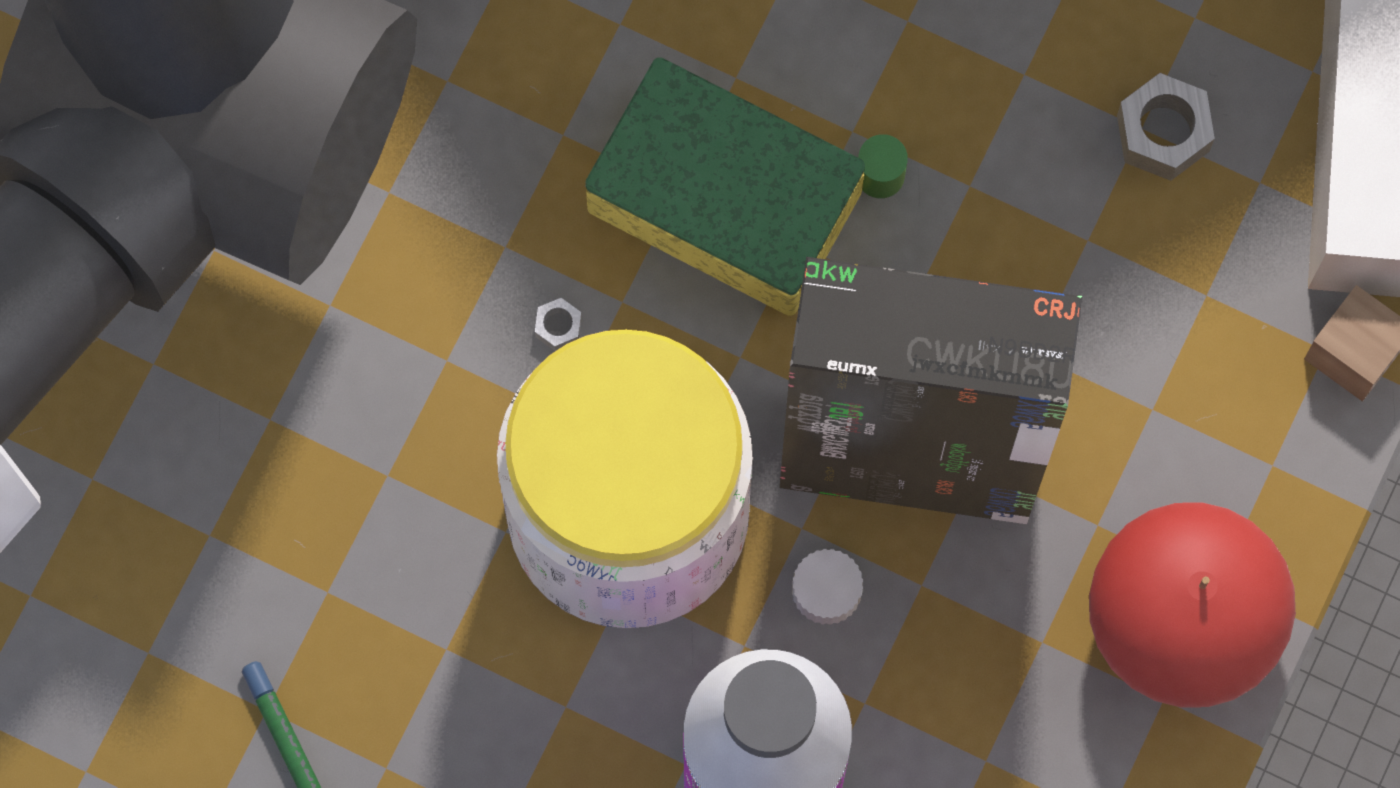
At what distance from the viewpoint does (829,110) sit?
1.638 metres

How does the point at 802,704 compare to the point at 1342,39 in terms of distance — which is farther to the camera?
the point at 1342,39

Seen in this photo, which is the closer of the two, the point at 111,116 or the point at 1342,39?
the point at 111,116

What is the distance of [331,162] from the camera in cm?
148.5

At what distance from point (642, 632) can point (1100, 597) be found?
0.169 m

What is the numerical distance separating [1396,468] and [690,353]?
0.818 meters

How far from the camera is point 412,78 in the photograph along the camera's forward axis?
164.1 centimetres

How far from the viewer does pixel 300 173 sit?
1463 millimetres

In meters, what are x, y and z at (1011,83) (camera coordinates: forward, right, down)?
(1.641, 0.117, -0.116)

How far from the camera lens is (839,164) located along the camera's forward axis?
5.237 ft

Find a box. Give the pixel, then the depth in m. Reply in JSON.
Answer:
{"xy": [926, 389], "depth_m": 1.430}

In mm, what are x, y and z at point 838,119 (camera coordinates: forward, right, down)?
(1638, 52, -103)

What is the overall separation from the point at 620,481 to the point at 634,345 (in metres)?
0.048

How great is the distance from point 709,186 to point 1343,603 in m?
0.726

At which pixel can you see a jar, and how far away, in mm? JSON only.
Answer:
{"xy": [626, 478], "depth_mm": 1491}

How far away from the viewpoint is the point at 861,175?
1.599 meters

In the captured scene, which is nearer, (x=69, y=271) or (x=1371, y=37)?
(x=69, y=271)

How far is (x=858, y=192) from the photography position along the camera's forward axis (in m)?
1.617

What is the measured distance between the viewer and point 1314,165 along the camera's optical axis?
5.360 ft
